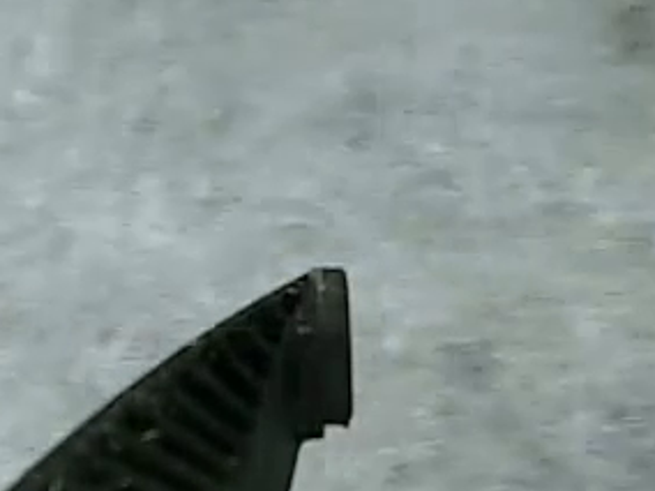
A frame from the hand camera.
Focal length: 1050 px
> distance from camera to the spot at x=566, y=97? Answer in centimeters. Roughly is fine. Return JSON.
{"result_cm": 18}
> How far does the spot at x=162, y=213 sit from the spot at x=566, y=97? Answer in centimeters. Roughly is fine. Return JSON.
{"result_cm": 8}
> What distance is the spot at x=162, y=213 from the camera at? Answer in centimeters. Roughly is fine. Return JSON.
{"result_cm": 19}
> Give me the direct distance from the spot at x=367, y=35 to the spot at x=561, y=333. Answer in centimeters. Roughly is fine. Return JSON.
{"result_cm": 7}
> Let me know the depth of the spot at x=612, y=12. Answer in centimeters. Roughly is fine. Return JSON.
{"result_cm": 17}
